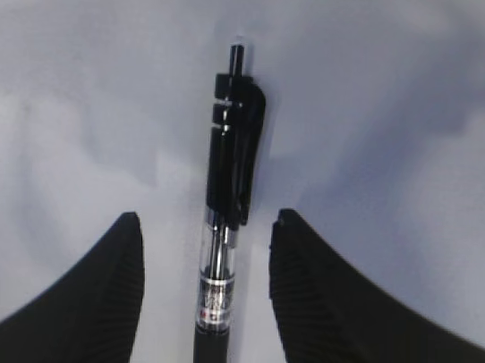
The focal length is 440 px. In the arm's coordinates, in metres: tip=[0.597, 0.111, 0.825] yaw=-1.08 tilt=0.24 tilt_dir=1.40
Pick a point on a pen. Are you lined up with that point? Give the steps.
Pen: at (240, 101)
Where the gripper would land: (213, 197)
Offset right in the image: about 0.008 m
Offset up in the image: about 0.030 m
Image right, in the arm's axes = (cos(yaw), sin(yaw)) = (cos(-1.08), sin(-1.08)) = (0.471, -0.882)
Image up, in the arm's axes = (-sin(yaw), cos(yaw)) = (0.882, 0.471)
Move = offset right * image right + offset up * image up = 0.008 * (0.471, -0.882) + 0.030 * (0.882, 0.471) = (0.030, 0.007) m
Goal = tip + move = (0.597, 0.111) + (0.030, 0.007) = (0.627, 0.118) m
Distance to move = sqrt(0.030^2 + 0.007^2) = 0.031 m
Lined up (within 0.02 m)? 0.031 >= 0.02, so no
